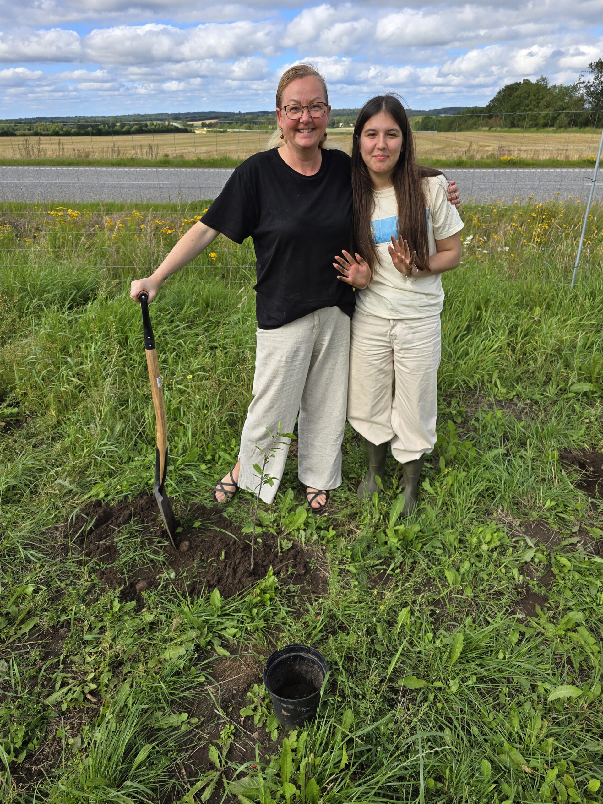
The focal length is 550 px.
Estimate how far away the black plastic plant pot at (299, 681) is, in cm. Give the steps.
Edges: (292, 644), (292, 728)
Actual size ≈ 29.9 cm
Size in the image = 728 - 644 = 84 px
Distance = focal length · actual size / size in the image = 550 · 29.9 / 84 = 195.8 cm
